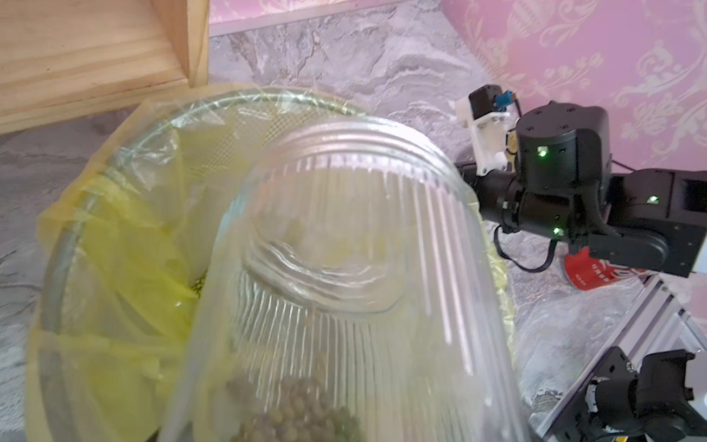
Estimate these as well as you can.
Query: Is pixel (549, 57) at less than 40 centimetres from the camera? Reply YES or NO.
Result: NO
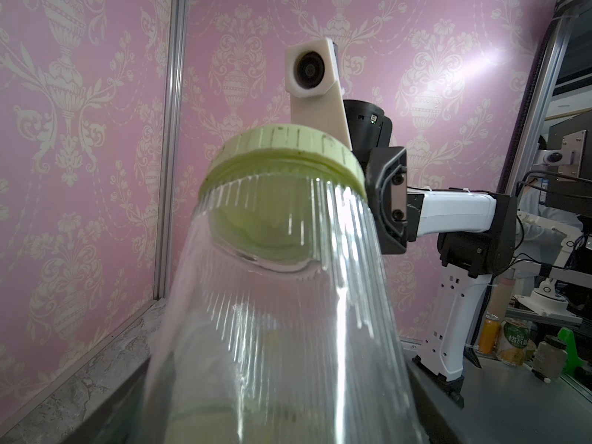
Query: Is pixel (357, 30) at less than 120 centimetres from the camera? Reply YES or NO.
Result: YES
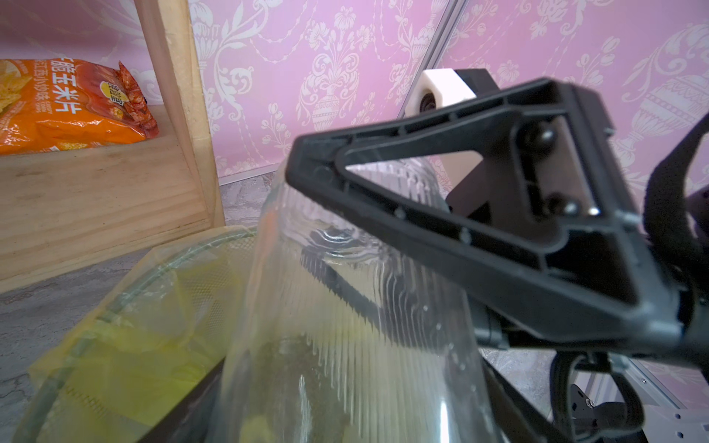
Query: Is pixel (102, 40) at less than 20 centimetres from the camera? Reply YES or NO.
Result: NO
